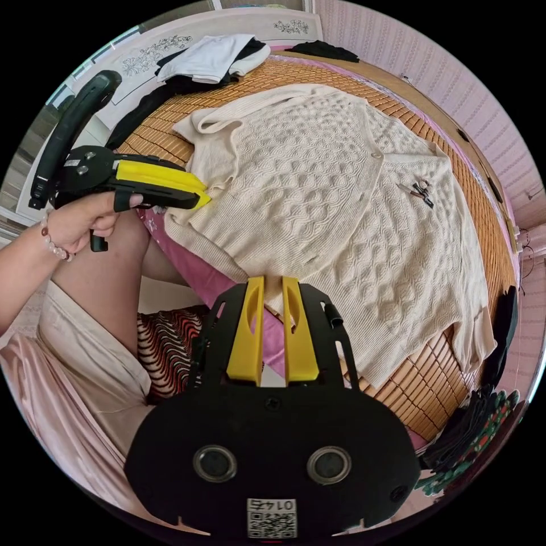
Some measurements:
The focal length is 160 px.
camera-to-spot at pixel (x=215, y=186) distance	0.208 m
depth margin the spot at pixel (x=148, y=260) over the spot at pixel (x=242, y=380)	0.290 m
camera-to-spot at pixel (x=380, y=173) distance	0.203 m
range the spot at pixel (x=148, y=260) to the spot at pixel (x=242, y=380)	0.440 m
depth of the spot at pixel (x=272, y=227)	0.198 m
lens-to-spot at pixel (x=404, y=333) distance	0.173 m
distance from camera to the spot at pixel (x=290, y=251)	0.194 m
